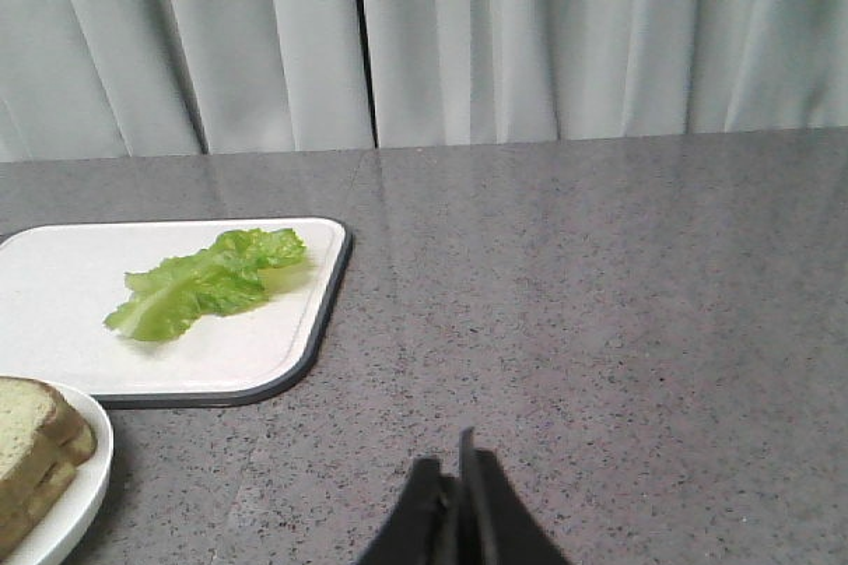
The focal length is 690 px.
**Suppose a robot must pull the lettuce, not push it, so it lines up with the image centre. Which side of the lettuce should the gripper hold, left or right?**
right

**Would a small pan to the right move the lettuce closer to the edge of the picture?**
yes

